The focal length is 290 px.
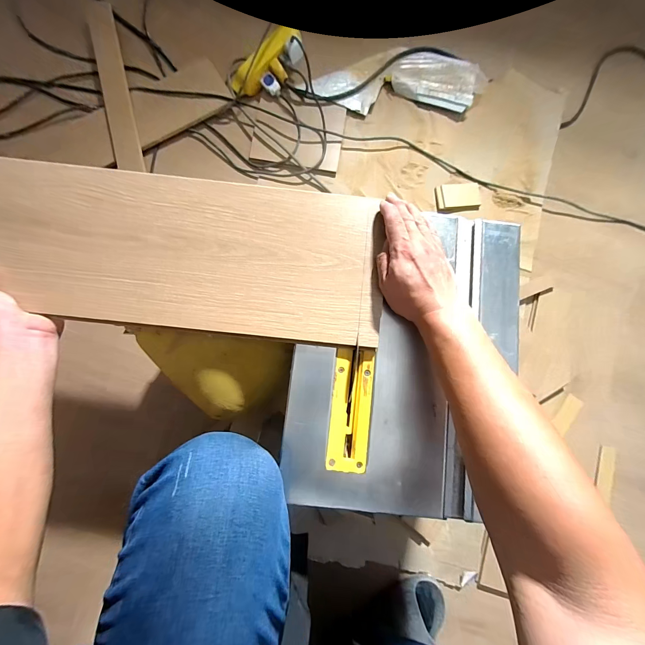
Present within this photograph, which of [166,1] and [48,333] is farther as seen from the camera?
[166,1]

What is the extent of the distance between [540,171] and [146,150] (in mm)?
982

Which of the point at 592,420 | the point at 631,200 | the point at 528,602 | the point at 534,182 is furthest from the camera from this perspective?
the point at 631,200

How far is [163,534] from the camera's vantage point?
0.249 meters

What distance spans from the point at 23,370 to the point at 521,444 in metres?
0.508

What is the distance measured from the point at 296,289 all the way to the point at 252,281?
0.057 m

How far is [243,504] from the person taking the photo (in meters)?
0.258

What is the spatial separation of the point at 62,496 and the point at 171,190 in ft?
1.905

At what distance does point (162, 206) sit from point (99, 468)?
539 mm

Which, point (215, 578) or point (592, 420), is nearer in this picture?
point (215, 578)

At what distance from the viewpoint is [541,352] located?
64.7 cm

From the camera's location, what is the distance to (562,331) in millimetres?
686

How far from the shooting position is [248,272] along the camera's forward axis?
375 mm

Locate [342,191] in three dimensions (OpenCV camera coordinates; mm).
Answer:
(49, -325, 714)

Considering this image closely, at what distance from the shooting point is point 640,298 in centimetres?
74.0

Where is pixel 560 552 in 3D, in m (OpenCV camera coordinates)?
(0.162, 0.157, 0.197)

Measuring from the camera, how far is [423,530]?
0.611 m

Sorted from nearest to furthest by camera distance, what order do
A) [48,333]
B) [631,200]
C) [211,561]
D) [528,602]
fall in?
[528,602], [211,561], [48,333], [631,200]

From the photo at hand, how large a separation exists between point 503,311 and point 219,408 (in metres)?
0.414

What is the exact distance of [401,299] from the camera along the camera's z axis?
1.143 feet

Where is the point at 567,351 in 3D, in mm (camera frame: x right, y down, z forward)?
(574, 68, 676)

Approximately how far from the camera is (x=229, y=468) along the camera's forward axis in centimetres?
27.4

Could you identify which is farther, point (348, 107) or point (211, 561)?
point (348, 107)
